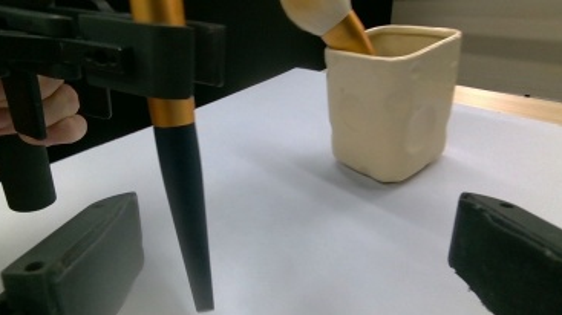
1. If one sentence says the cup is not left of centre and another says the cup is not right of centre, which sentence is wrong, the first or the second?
the second
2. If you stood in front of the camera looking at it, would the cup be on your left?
yes
